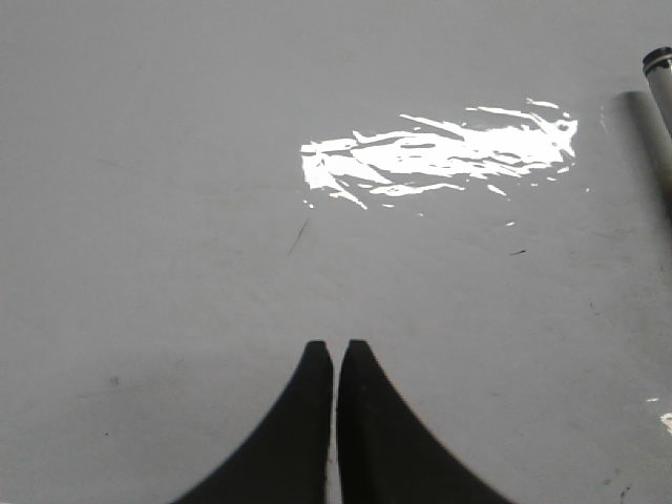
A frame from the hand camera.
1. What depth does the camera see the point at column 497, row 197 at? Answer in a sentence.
From the viewpoint of this photo, the point at column 497, row 197 is 227 millimeters away.
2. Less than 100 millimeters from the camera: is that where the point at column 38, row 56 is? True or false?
false
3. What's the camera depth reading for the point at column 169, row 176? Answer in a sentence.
The camera sees the point at column 169, row 176 at a depth of 227 millimeters.
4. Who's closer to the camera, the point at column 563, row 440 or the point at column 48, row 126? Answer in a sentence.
The nearer to the camera, of the point at column 563, row 440 and the point at column 48, row 126, is the point at column 563, row 440.
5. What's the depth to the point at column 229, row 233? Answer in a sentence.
From where the picture was taken, the point at column 229, row 233 is about 218 millimeters away.
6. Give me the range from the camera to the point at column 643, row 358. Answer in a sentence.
Measured from the camera, the point at column 643, row 358 is 203 millimeters away.
